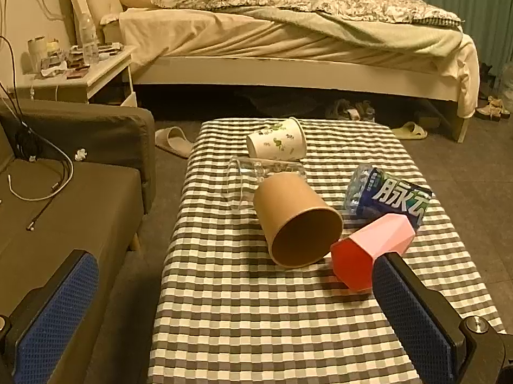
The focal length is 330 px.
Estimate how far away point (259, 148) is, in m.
0.509
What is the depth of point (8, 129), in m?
0.899
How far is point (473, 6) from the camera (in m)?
2.477
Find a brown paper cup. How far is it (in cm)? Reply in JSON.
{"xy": [302, 236], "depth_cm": 39.6}
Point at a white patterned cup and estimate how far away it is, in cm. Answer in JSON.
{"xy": [281, 141], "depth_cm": 51.2}
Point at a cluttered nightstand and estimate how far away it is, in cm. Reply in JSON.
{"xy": [103, 82], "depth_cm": 120.0}
